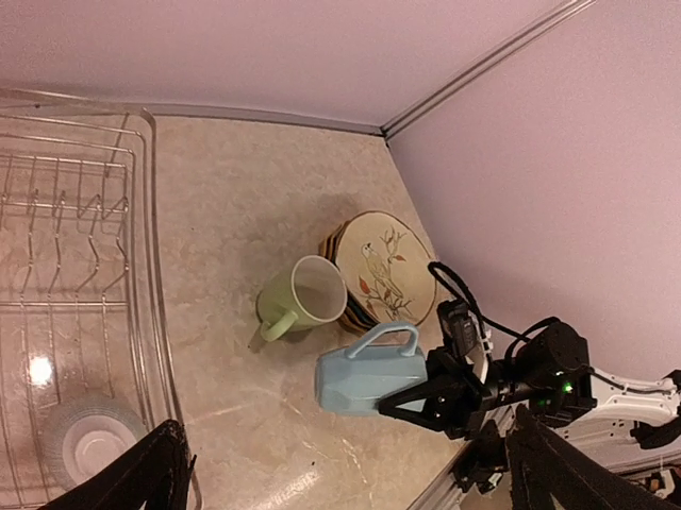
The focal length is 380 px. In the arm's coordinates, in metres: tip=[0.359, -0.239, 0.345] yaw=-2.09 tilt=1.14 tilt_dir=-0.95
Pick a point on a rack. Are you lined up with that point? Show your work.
Rack: at (83, 313)
Going straight down, the gripper lands at: (124, 429)
Gap right in the image ≈ -0.064 m
Gap up in the image ≈ 0.112 m
Image right, in the arm's axes = (cos(yaw), sin(yaw)) = (cos(-2.09), sin(-2.09)) = (-0.496, -0.868)
Image up, in the arm's axes = (-sin(yaw), cos(yaw)) = (0.868, -0.496)
Move = gap right × image right + gap up × image up = -0.064 × (-0.496, -0.868) + 0.112 × (0.868, -0.496) = (0.129, 0.000) m
Target = tip + move = (0.359, -0.239) + (0.129, 0.000) = (0.488, -0.239) m
Distance to move = √(0.129² + 0.000²) = 0.129 m
Lined up (within 0.02 m)? 0.129 ≥ 0.02, so no
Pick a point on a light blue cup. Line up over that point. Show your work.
Light blue cup: at (355, 376)
Going straight down, the gripper lands at: (124, 429)
Gap right in the image ≈ 0.182 m
Gap up in the image ≈ 0.069 m
Image right, in the arm's axes = (cos(yaw), sin(yaw)) = (cos(-2.09), sin(-2.09)) = (-0.496, -0.868)
Image up, in the arm's axes = (-sin(yaw), cos(yaw)) = (0.868, -0.496)
Move = gap right × image right + gap up × image up = 0.182 × (-0.496, -0.868) + 0.069 × (0.868, -0.496) = (-0.030, -0.192) m
Target = tip + move = (0.359, -0.239) + (-0.030, -0.192) = (0.329, -0.431) m
Distance to move = √((-0.030)² + (-0.192)²) = 0.194 m
Lined up already (within 0.02 m)? 0.194 ≥ 0.02, so no
